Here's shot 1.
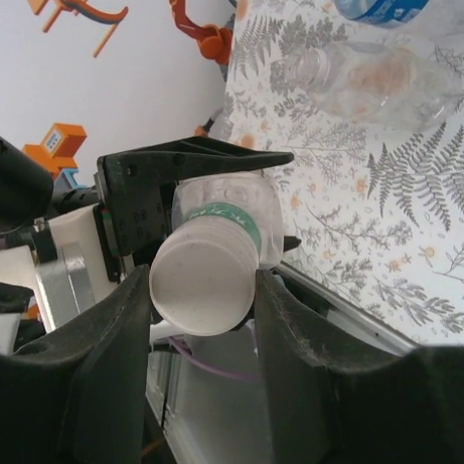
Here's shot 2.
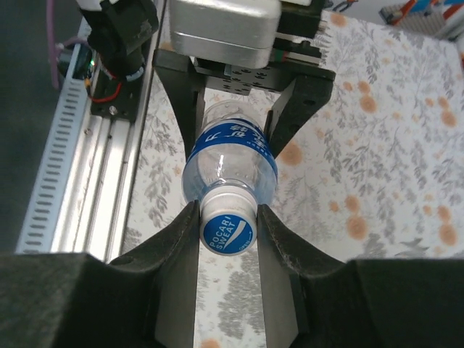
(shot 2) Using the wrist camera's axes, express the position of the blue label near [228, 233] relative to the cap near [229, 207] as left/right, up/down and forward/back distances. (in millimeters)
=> 1 millimeter left / 14 millimeters down / 3 millimeters forward
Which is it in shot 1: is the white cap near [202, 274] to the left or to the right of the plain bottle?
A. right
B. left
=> B.
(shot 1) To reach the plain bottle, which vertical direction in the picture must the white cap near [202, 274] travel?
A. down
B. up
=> B.
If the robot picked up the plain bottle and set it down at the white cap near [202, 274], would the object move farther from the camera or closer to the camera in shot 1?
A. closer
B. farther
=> A.
